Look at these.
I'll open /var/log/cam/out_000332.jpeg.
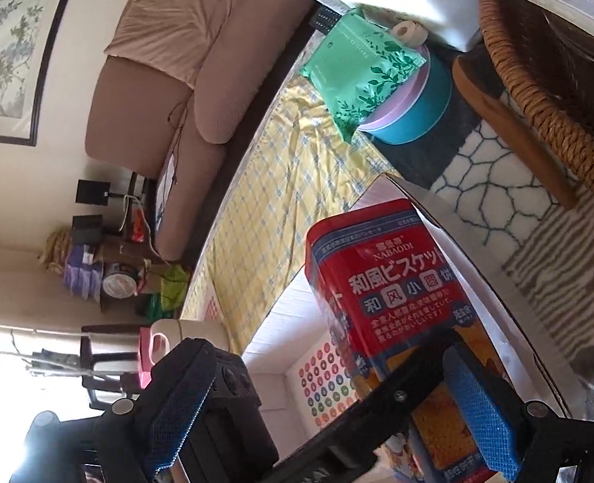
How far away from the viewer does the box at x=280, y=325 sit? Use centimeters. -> 31.1 cm
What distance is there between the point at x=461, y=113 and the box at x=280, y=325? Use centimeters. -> 26.4 cm
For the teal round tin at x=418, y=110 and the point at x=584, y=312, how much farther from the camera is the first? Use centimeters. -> 10.6 cm
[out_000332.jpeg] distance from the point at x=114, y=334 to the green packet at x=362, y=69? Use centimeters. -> 166.0 cm
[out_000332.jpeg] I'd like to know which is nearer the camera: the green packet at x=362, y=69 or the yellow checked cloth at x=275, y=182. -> the green packet
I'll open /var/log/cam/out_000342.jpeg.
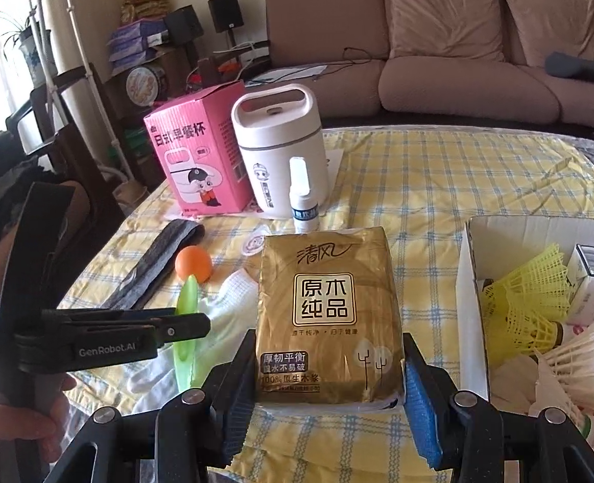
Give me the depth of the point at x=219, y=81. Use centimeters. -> 110.5 cm
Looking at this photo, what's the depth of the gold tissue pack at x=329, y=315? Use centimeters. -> 10.7 cm
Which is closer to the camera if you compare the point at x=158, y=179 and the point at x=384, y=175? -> the point at x=384, y=175
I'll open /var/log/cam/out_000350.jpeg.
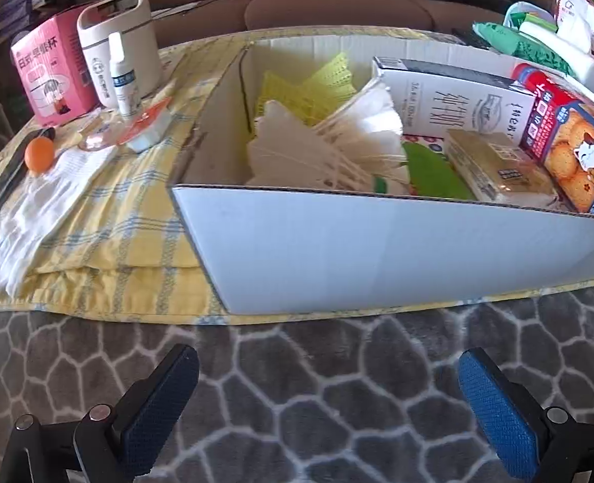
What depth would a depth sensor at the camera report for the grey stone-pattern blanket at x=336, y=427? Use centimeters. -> 11.0 cm
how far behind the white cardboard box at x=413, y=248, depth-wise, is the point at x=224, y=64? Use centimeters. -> 28.3 cm
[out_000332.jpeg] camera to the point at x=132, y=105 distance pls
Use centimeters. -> 134.3 cm
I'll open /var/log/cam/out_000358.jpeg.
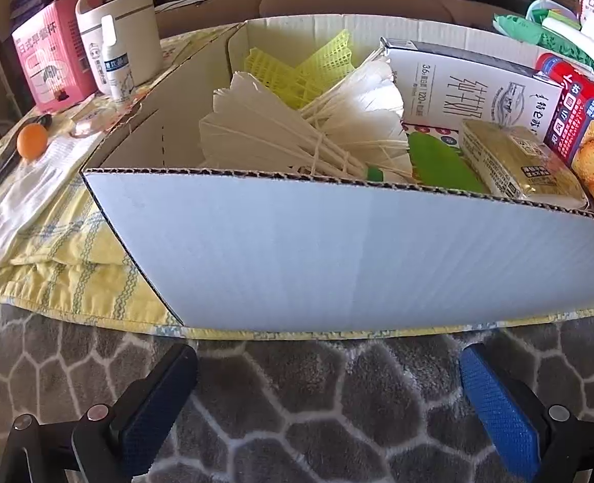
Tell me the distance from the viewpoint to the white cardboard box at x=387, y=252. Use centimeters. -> 6.2 cm
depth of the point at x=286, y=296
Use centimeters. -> 8.5 cm
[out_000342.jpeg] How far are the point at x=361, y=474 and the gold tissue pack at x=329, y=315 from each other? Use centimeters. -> 12.3 cm
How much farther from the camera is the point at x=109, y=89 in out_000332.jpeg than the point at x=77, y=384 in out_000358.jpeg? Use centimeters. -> 116.3 cm
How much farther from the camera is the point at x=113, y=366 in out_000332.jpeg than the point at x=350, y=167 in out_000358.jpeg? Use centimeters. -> 145.3 cm
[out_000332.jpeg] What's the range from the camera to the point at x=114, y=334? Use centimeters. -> 139.1 cm
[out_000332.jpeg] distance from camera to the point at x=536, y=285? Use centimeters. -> 16.4 cm
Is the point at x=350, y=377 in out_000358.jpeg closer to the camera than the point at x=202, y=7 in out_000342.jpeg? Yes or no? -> yes
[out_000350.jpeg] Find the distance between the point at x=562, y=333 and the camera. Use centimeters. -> 11.9 cm
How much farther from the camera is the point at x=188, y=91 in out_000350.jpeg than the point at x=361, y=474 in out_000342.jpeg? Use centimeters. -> 17.5 cm
